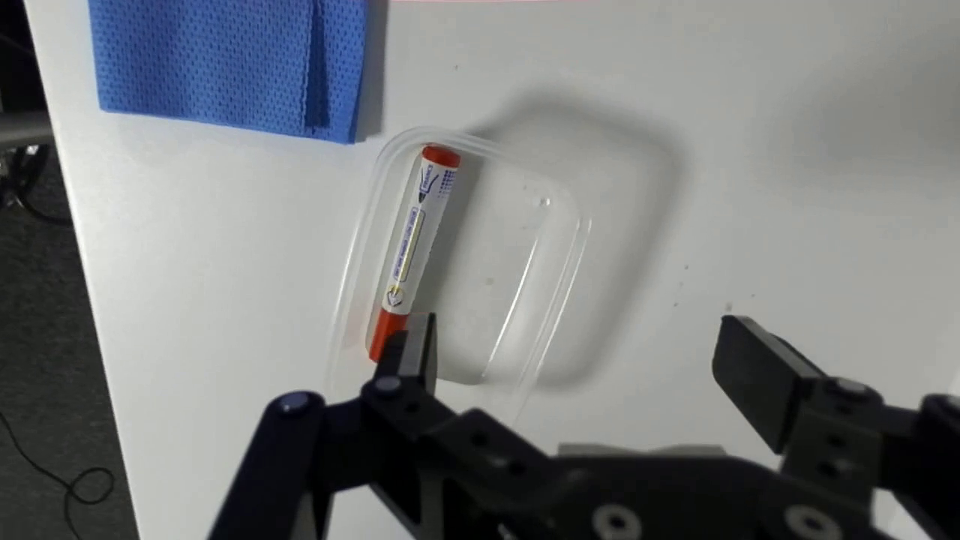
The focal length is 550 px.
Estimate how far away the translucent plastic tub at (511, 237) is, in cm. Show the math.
Real size ≈ 13.5 cm
Opposite edges: (350, 253), (562, 314)
Size in pixels = √((562 − 350)² + (314 − 253)²) = 221 px
Distance = focal length × real size ÷ size in pixels = 550 × 13.5 ÷ 221 = 33.6 cm
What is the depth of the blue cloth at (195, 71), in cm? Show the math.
Real size ≈ 12.8 cm
Opposite edges: (96, 71), (361, 71)
Size in pixels = 361 − 96 = 265 px
Distance = focal length × real size ÷ size in pixels = 550 × 12.8 ÷ 265 = 26.6 cm
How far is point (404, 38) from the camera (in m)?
0.28
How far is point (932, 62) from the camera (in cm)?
29.7
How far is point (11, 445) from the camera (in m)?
1.45
